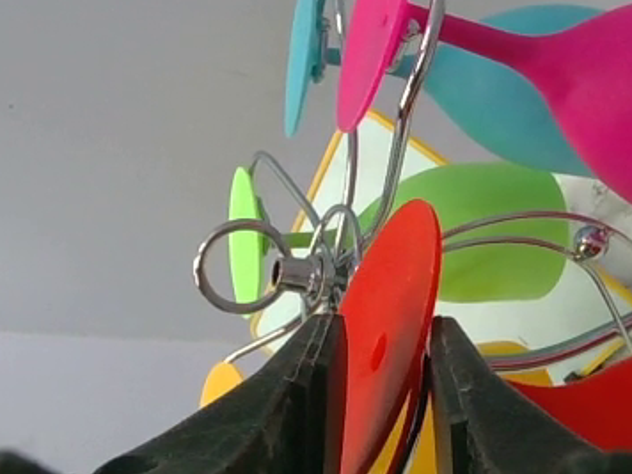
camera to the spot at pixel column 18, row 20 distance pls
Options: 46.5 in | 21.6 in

21.6 in

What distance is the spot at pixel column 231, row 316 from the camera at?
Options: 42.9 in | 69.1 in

42.9 in

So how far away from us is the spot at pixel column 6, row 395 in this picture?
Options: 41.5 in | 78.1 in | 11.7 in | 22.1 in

41.5 in

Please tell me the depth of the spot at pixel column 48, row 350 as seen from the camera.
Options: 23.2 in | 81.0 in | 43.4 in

43.4 in

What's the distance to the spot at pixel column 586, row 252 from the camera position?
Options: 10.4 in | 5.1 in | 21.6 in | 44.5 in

10.4 in

